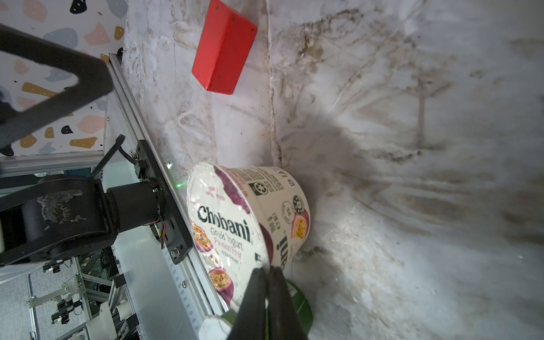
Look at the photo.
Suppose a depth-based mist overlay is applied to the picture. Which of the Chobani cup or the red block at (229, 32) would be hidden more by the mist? the red block
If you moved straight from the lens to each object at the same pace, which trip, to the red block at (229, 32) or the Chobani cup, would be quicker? the Chobani cup
